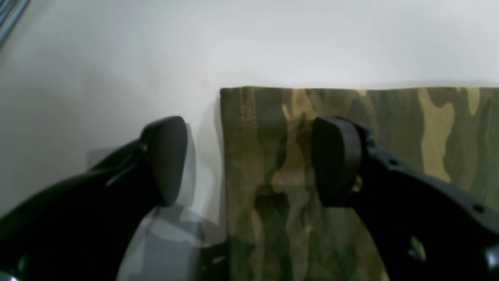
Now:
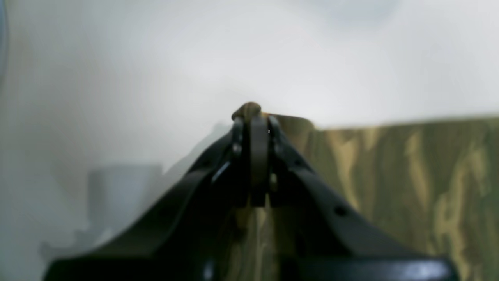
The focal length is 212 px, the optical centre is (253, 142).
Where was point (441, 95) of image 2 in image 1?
out of view
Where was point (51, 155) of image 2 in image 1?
[76, 63]
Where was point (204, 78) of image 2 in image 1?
out of view
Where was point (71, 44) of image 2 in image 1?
out of view
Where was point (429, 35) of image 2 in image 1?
out of view
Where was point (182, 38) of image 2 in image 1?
out of view
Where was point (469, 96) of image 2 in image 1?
out of view
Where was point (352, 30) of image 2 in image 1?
out of view
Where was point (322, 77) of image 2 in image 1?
out of view
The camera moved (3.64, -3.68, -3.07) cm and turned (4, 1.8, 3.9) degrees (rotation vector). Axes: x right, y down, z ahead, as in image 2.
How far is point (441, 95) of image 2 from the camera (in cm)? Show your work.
Match in image 1: out of view, so can't triangulate
Estimated depth ≈ 15.5 cm
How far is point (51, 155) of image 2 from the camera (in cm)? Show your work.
Match in image 1: (76, 63)
Lens distortion: small
With the camera's turn undone = (76, 63) rotated by (-4, -1.8, -3.9) degrees = (64, 90)
Parallax in y = 90 − 155 = -65 px
Pixels from centre = 90 − 142 = -52 px
Depth = (focal length × move down − pixels from centre × move ahead) ÷ parallax = (212 × (-3.68) − (-52) × (-3.07)) ÷ (-65) = (-780.16 − 159.64) ÷ (-65) = -939.8 ÷ (-65) = 14.5 cm
